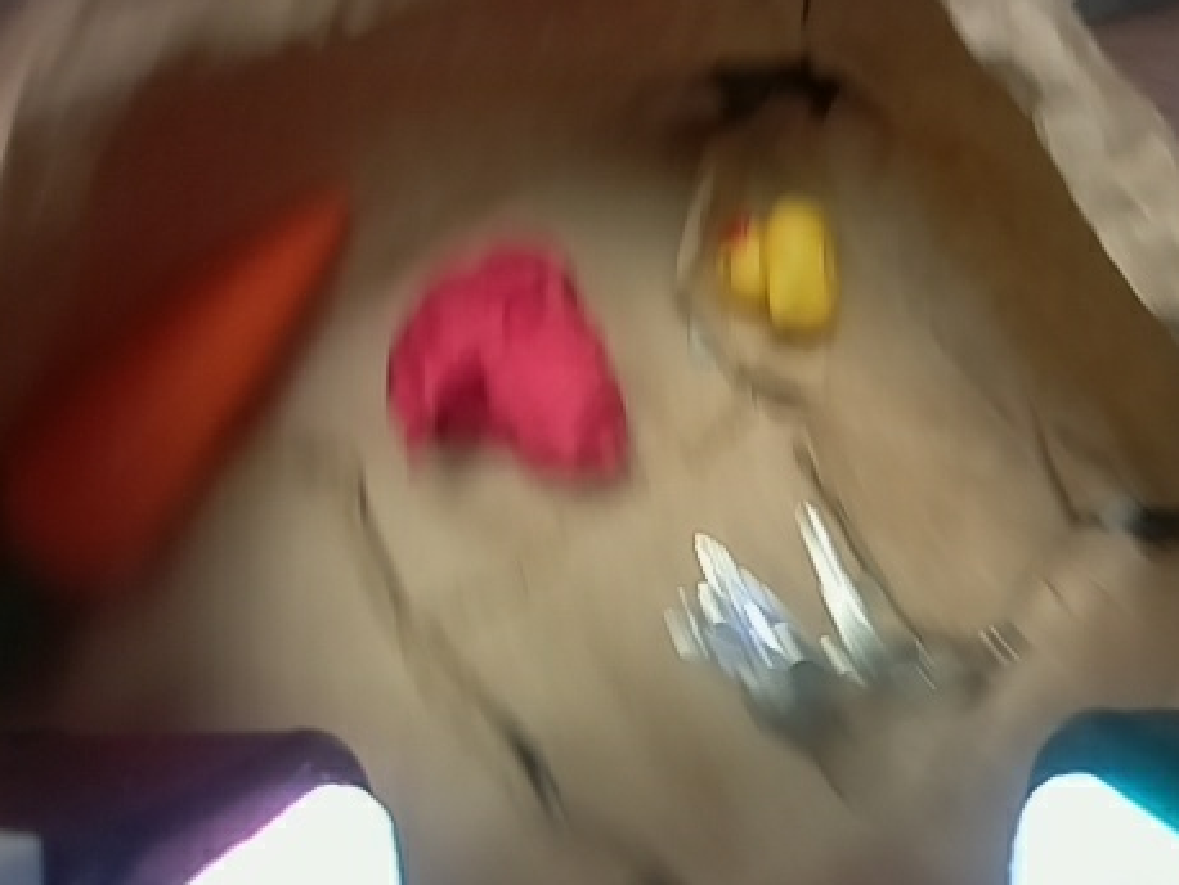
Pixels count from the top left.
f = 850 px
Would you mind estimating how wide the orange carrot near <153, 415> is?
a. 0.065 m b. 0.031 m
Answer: b
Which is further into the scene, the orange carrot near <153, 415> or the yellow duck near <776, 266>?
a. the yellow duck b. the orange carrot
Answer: a
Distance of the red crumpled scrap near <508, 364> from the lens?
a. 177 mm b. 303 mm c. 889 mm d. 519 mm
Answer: a
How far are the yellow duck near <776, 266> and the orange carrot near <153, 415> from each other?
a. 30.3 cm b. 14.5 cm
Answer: b
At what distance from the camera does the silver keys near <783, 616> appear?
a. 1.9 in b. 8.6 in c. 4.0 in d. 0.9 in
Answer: b
